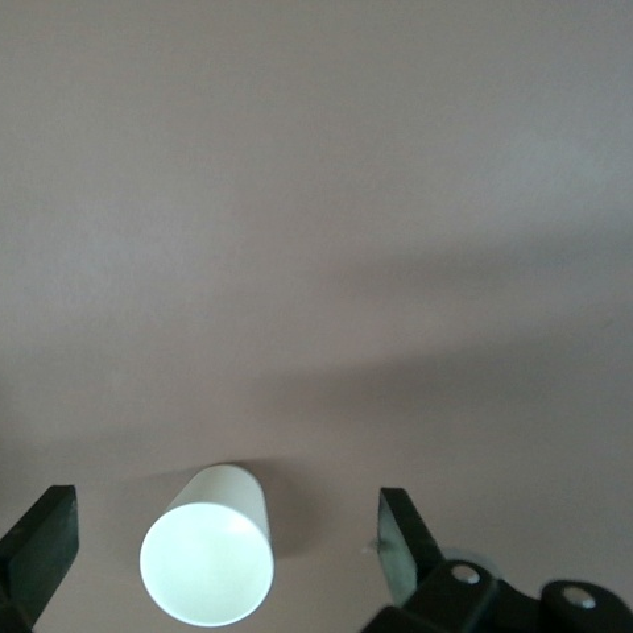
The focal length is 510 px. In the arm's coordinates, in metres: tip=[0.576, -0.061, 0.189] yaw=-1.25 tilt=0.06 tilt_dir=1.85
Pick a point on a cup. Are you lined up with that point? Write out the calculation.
Cup: pixel (207, 557)
Spot straight below the gripper: (263, 386)
Gap right in the picture ≈ -0.029 m
Gap up in the picture ≈ -0.080 m
Picture right, in the arm's axes = (cos(yaw), sin(yaw)) = (cos(-1.25), sin(-1.25)) = (0.315, -0.949)
Picture up, in the arm's axes = (-sin(yaw), cos(yaw)) = (0.949, 0.315)
Move = gap right × picture right + gap up × picture up = -0.029 × (0.315, -0.949) + (-0.080) × (0.949, 0.315) = (-0.085, 0.002) m
Target = tip + move = (0.576, -0.061) + (-0.085, 0.002) = (0.491, -0.059) m
Distance to move = √((-0.085)² + 0.002²) = 0.085 m
Lined up (within 0.02 m)? 0.085 ≥ 0.02, so no
